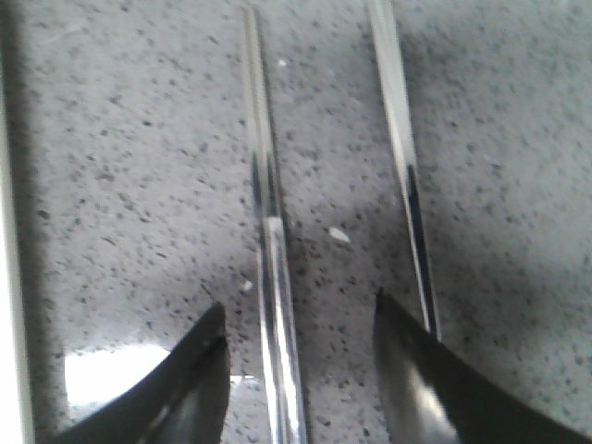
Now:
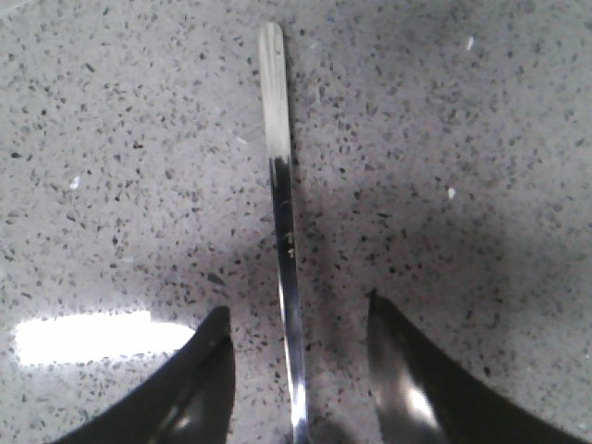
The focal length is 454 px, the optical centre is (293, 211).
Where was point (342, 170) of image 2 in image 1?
[454, 126]
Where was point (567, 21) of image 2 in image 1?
out of view
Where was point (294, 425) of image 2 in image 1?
hidden
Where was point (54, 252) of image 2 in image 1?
[186, 214]
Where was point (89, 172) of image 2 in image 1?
[217, 137]
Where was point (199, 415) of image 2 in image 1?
on the gripper
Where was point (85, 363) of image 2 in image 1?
hidden
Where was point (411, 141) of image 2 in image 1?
[518, 96]
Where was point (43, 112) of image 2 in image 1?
[175, 83]
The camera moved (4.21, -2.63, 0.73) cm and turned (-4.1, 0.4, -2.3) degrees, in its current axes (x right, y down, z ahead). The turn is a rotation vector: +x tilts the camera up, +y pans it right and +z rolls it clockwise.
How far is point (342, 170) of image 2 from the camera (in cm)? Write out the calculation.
Match in image 1: (454, 126)
Lens distortion: small
Without the rotation = (454, 126) rotated by (4.1, -0.4, 2.3) degrees = (457, 99)
Shift in x = 457 − 342 = 115 px
Pixels from centre = 457 − 293 = 164 px
Depth = (focal length × move right − pixels from centre × move ahead) / shift = (454 × 4.21 − 164 × 0.73) / 115 = (1911.34 − 119.72) / 115 = 1791.62 / 115 = 15.6 cm
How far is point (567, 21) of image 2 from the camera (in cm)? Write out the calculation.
Match in image 1: out of view, so can't triangulate
Depth ≈ 15.8 cm
